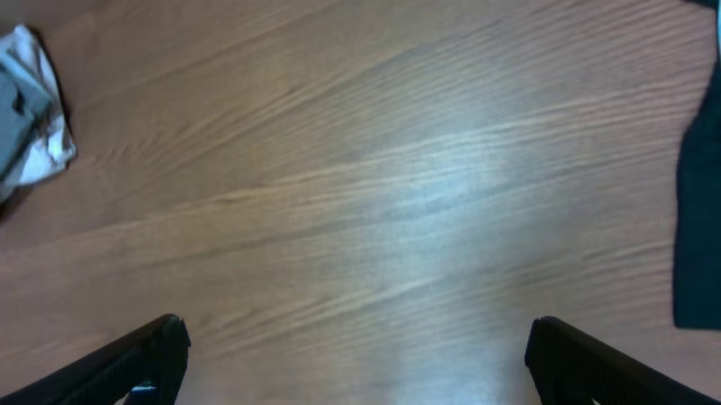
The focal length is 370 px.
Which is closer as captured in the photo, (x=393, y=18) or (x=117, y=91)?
(x=393, y=18)

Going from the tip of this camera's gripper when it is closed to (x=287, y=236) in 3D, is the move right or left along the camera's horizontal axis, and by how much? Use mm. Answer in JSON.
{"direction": "left", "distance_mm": 92}

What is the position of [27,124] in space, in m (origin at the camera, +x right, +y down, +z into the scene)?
(-0.499, -0.116, 0.547)

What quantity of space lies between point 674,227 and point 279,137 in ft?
1.518

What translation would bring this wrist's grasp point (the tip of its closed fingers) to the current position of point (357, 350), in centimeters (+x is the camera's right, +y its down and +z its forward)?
(0.1, 15.1, 35.7)

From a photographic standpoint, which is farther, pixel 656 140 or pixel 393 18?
pixel 393 18

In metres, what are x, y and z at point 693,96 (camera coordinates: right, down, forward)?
(0.343, -0.107, 0.370)

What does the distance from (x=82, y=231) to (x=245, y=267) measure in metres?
0.311

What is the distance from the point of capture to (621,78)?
38.9 cm

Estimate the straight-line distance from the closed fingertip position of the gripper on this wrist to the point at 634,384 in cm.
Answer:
5.8

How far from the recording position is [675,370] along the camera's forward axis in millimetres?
360

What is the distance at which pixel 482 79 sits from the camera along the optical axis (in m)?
0.430

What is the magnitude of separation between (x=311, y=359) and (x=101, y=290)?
1.202 ft

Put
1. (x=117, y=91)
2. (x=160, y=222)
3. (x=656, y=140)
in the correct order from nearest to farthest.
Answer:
(x=656, y=140) → (x=160, y=222) → (x=117, y=91)

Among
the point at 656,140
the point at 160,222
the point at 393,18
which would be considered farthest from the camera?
the point at 160,222

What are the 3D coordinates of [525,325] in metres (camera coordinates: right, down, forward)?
(0.185, 0.138, 0.400)

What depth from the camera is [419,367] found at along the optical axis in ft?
1.411

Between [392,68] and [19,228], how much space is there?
695mm

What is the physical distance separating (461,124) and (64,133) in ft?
2.050

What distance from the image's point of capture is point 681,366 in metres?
0.359

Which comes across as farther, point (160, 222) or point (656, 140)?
point (160, 222)

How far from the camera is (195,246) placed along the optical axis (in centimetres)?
52.8

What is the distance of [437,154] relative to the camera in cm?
43.9

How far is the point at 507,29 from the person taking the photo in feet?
1.396

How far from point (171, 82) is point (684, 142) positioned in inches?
25.95

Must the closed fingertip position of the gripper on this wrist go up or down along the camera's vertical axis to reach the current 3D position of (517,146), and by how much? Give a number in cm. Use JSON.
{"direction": "up", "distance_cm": 9.6}

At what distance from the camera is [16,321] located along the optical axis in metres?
0.623
